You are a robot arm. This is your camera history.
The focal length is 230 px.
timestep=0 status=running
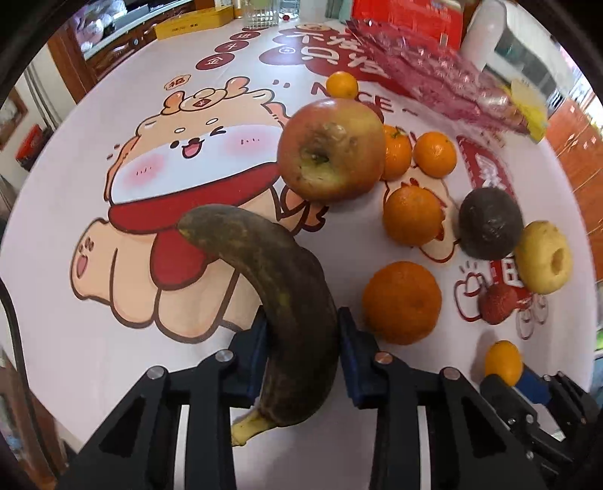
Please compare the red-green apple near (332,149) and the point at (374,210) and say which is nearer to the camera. red-green apple near (332,149)
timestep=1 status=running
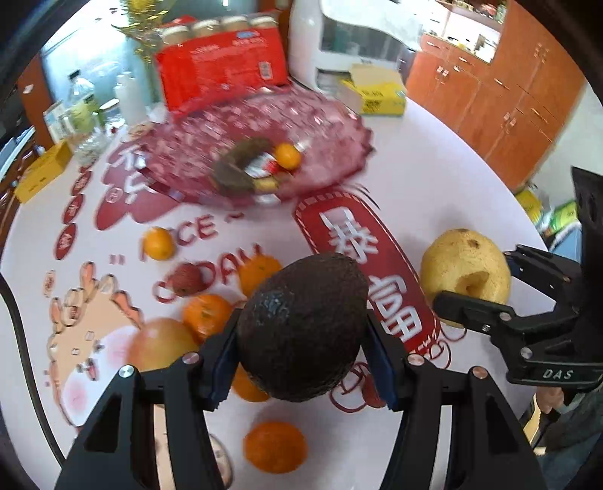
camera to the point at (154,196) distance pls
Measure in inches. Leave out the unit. 9.9
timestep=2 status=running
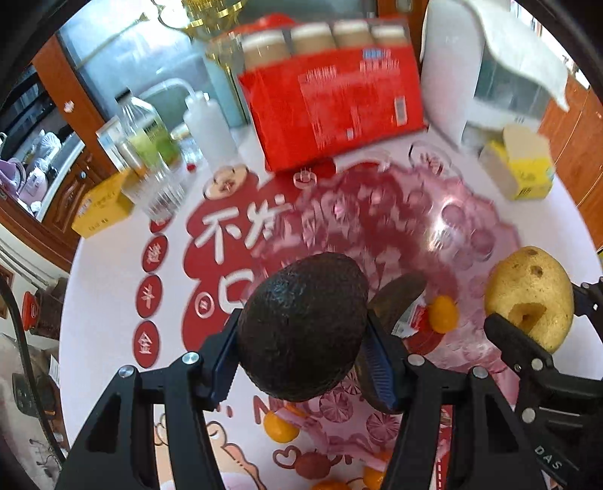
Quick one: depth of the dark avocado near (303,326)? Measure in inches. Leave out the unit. 3.3
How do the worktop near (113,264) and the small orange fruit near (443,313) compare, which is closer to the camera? small orange fruit
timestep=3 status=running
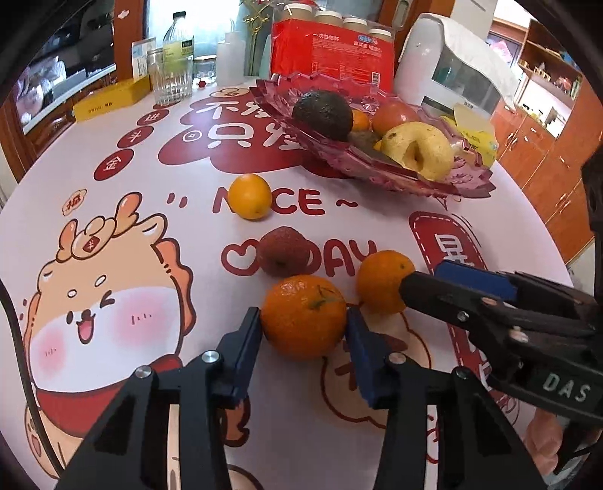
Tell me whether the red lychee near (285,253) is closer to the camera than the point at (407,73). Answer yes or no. Yes
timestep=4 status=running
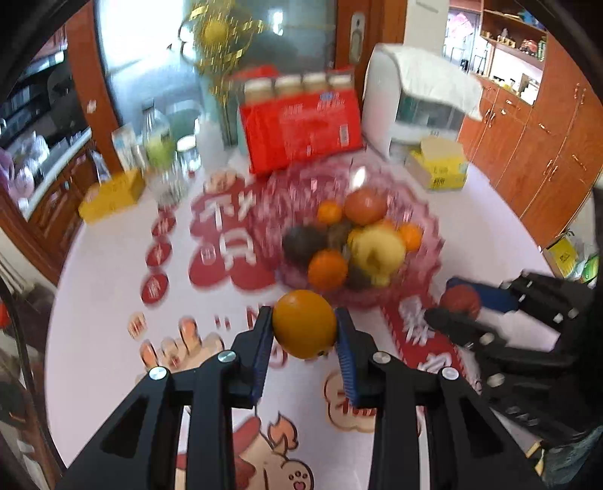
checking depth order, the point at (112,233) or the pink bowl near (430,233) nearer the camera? pink bowl near (430,233)
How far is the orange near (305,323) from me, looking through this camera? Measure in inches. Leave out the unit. 4.1
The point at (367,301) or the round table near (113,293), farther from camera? round table near (113,293)
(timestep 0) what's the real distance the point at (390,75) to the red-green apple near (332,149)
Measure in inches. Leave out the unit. 7.8
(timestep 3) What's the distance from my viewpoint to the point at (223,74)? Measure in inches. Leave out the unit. 13.7
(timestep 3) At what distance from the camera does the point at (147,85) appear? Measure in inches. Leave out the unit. 13.0
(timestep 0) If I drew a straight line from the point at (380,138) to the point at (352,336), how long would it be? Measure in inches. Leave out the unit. 3.9
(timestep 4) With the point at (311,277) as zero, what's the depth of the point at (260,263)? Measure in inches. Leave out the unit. 3.5
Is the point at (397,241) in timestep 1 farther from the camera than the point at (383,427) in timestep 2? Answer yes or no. Yes
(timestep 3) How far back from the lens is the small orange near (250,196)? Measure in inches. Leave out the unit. 6.0
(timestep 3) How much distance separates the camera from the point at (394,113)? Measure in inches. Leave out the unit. 9.0
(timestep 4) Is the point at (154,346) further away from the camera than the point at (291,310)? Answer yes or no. Yes
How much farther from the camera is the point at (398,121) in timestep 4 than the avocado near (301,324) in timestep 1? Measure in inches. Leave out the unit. 13.0
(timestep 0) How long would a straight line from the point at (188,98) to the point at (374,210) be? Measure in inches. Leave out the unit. 9.0
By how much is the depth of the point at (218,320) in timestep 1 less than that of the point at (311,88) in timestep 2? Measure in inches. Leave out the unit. 2.8
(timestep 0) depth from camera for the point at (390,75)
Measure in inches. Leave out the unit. 7.5
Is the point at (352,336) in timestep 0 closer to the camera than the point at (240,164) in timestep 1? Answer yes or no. Yes
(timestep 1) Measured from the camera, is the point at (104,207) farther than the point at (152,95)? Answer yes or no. No
